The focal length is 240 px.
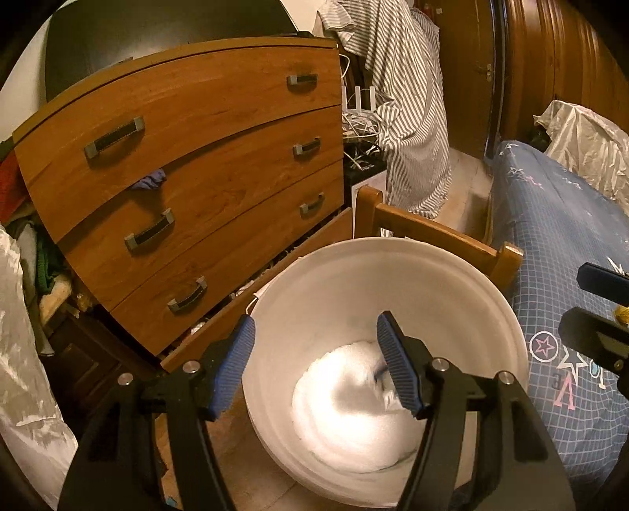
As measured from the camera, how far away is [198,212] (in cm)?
43.1

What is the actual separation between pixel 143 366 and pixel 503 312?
728 millimetres

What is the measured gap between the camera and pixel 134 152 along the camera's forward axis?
26.9 cm

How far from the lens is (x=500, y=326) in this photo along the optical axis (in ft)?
0.56

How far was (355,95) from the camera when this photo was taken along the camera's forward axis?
37.92 inches

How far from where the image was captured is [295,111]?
50.1 centimetres

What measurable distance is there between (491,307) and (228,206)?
0.49 m

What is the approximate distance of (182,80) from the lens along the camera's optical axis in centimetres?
27.0

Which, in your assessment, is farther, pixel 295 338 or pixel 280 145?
pixel 280 145

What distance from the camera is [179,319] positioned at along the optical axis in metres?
0.48

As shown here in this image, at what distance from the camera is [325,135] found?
62.6 centimetres

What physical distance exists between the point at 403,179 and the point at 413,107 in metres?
0.39

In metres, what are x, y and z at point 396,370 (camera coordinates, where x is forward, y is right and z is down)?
(0.085, 0.032, 0.044)

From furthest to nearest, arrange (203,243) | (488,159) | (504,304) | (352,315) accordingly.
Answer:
(488,159) > (203,243) > (352,315) > (504,304)

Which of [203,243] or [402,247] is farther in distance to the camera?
[203,243]

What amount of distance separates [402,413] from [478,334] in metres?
0.14

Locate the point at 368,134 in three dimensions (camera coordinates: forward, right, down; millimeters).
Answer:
(860, 204, -505)
